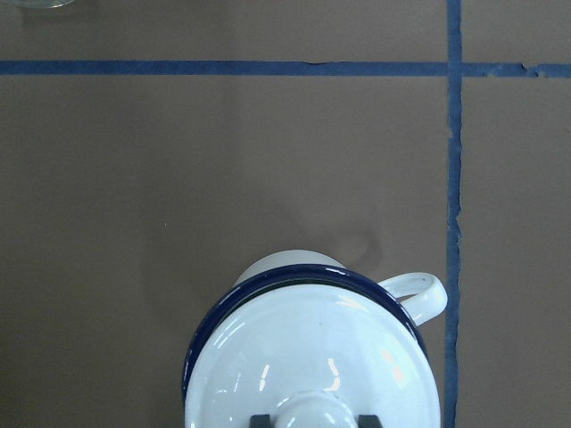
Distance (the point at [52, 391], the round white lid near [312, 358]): 22.7 centimetres
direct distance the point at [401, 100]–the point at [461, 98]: 4.1 centimetres
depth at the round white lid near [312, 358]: 15.2 centimetres
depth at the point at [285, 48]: 28.3 centimetres
